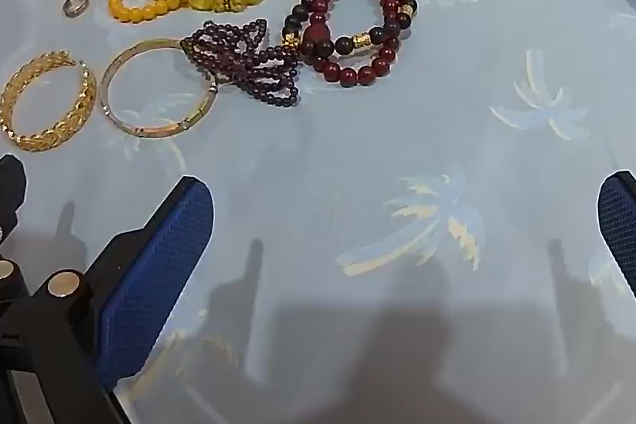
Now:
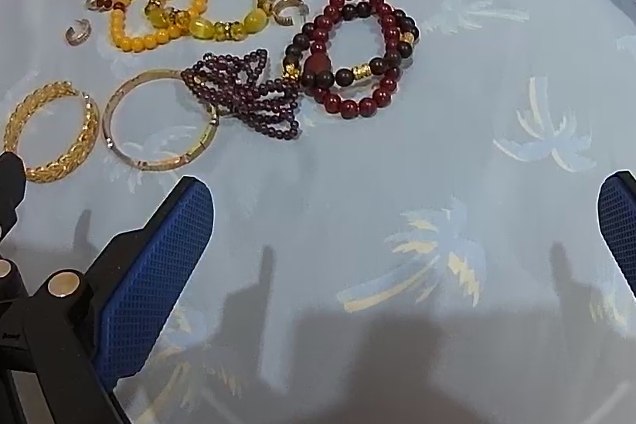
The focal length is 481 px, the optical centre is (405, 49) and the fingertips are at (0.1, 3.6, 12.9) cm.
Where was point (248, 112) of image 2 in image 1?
[247, 79]
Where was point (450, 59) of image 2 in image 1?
[447, 30]
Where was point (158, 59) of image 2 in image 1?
[157, 29]
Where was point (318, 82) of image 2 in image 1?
[318, 50]
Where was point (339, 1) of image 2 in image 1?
out of view
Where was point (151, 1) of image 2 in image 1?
out of view
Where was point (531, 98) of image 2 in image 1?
[527, 69]
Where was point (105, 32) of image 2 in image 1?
[103, 3]
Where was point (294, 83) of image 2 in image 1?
[293, 51]
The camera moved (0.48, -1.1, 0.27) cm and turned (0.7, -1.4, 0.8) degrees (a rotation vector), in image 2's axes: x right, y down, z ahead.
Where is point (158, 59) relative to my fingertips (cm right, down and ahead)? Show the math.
Same point in image 1: (157, 29)
Lens distortion: too large to triangulate
Estimated depth ~ 22.7 cm
Right of the camera ~ -12.9 cm
Down from the camera ~ 0.5 cm
Offset = (right, down, depth) - fingertips = (-12.9, 0.5, 22.7) - (0.1, 3.6, 12.9) = (-13.0, -3.1, 9.8) cm
If I closed now, would that point be between the fingertips? no
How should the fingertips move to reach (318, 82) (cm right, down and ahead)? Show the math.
Same point in image 1: (318, 50)
Lens distortion: small
With the camera's turn undone = (318, 50) rotated by (-0.7, 1.4, -0.8) degrees = (330, 57)
Parallax in y = 57 - 82 = -25 px
Pixels from centre = 57 - 49 = 8 px
Depth = (focal length * move down - pixels from centre * move ahead) / parallax = (481 * (-1.1) - 8 * 0.27) / (-25) = (-529.1 - 2.16) / (-25) = -531.26 / (-25) = 21.3 cm
Right of the camera = (x - centre x) * depth / focal length = (318 - 405) * 21.3 / 481 = -3.9 cm
Down from the camera = (y - centre y) * depth / focal length = (82 - 49) * 21.3 / 481 = 1.5 cm
Offset = (right, down, depth) - fingertips = (-3.9, 1.5, 21.3) - (0.1, 3.6, 12.9) = (-4.0, -2.1, 8.4) cm
If I closed now, would that point be between the fingertips? no
